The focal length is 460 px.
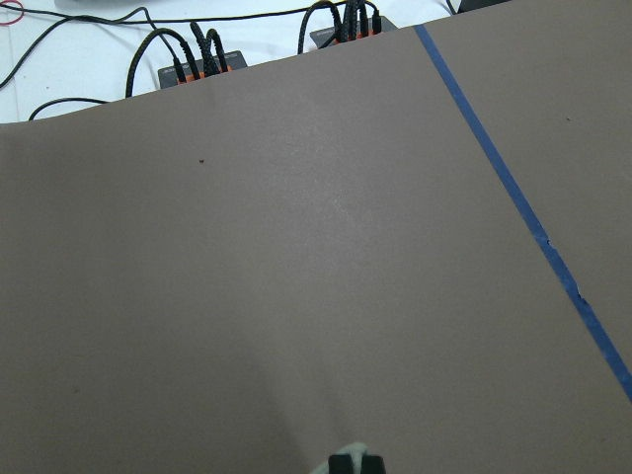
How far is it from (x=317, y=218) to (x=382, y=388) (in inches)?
4.84

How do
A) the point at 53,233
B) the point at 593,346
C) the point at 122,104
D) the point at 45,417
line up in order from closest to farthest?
the point at 45,417
the point at 593,346
the point at 53,233
the point at 122,104

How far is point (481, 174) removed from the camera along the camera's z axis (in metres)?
0.347

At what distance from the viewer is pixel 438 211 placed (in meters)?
0.333

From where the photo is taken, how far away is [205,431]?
0.876ft

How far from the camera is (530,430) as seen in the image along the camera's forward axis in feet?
0.899

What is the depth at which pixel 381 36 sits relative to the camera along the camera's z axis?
0.403 m

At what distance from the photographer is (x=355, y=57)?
392 mm

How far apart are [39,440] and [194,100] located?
0.853 feet

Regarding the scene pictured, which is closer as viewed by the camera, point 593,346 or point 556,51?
point 593,346

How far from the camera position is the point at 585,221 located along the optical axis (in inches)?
13.10

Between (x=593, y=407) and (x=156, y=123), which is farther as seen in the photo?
(x=156, y=123)

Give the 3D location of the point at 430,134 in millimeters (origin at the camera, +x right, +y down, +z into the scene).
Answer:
(89, -80, 361)

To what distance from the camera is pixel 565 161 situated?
354 mm

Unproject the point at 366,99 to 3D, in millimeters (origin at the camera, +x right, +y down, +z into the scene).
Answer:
(41, -112, 374)

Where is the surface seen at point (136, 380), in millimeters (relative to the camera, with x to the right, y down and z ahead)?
(-110, 89, 278)

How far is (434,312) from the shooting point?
0.303 m

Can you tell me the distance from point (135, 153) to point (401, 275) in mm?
218

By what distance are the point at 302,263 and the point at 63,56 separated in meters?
0.419

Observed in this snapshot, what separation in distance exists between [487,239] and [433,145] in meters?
0.085

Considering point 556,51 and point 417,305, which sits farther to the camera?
point 556,51

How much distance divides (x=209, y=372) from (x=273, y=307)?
5.6 centimetres

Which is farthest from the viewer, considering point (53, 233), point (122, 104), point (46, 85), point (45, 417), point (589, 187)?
point (46, 85)
